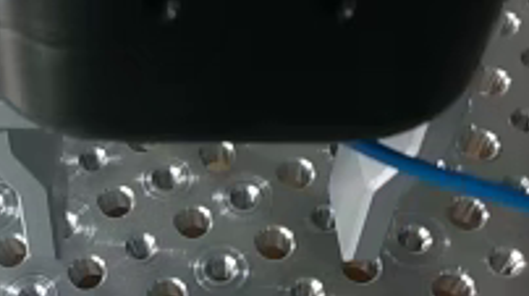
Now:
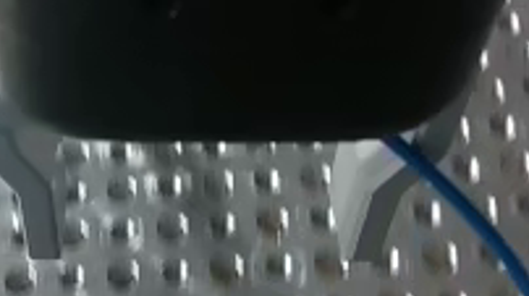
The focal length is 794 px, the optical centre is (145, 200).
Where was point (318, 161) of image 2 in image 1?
hidden
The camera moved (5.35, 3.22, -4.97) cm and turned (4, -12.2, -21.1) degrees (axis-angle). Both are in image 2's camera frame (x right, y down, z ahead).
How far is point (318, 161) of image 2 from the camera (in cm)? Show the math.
In image 1: hidden, so can't triangulate
Depth ≈ 23.7 cm
